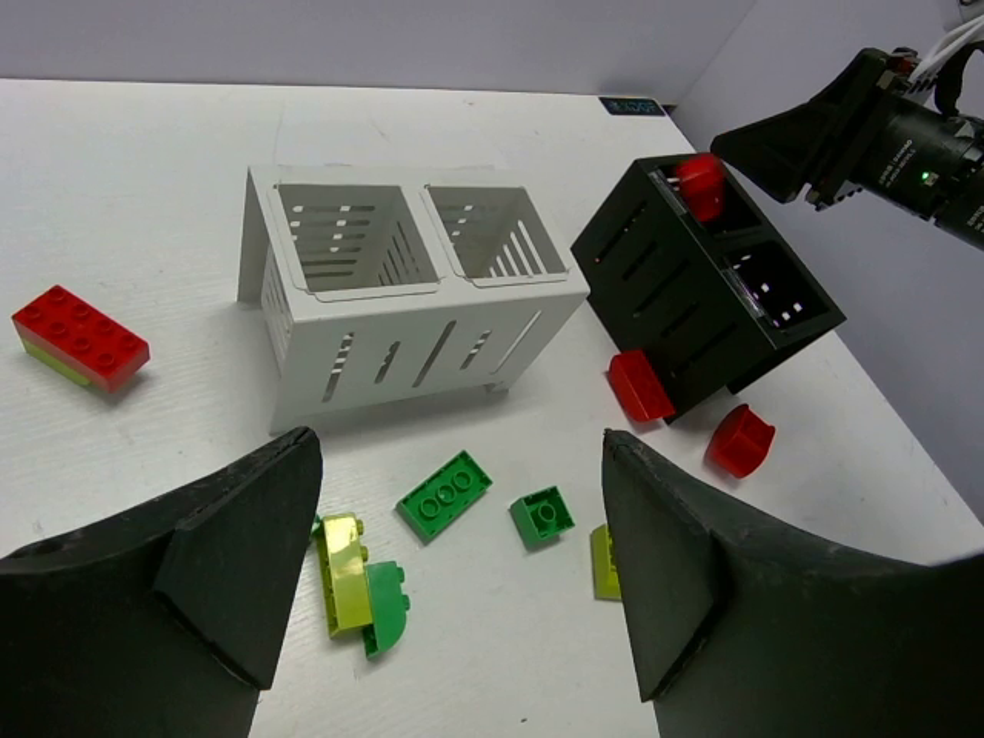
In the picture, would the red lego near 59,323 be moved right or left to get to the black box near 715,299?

right

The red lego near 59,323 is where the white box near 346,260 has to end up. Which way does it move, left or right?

left

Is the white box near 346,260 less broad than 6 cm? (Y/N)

N

